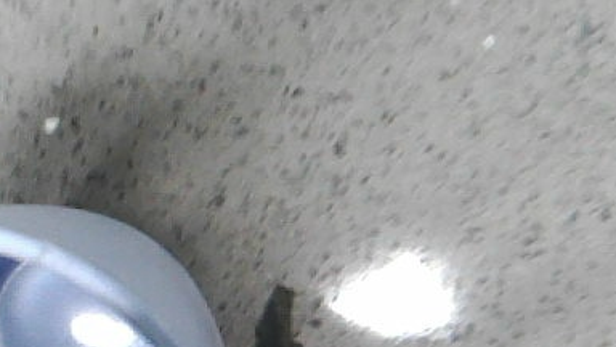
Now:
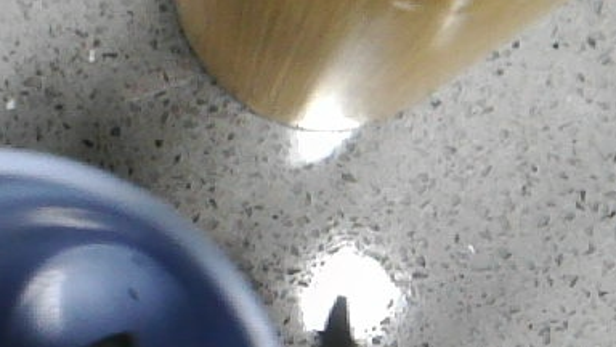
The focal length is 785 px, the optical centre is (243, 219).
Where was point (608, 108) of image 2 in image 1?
out of view
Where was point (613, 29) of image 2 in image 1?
out of view
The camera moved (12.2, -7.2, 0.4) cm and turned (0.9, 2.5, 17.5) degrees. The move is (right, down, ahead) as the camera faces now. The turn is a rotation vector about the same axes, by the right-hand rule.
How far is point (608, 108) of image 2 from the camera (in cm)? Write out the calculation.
In image 1: out of view, so can't triangulate
Estimated depth ≈ 20.8 cm
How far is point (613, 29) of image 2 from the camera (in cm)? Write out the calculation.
In image 1: out of view, so can't triangulate
Estimated depth ≈ 20.8 cm
